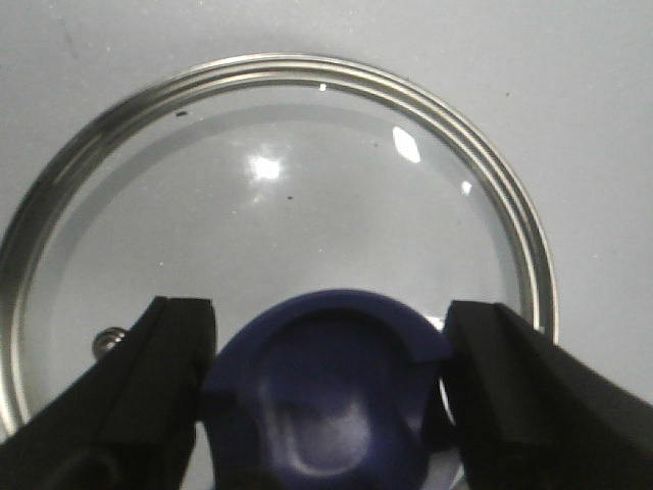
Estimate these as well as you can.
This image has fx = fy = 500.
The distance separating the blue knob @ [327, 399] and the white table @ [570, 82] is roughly 145 mm.
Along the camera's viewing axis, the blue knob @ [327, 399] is 104 mm out.
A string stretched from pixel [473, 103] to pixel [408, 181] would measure 35 mm.
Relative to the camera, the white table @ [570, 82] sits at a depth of 181 mm.
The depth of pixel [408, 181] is 174 mm.
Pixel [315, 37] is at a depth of 164 mm.
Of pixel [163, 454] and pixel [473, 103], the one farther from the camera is pixel [473, 103].
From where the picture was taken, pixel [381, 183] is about 173 mm away.
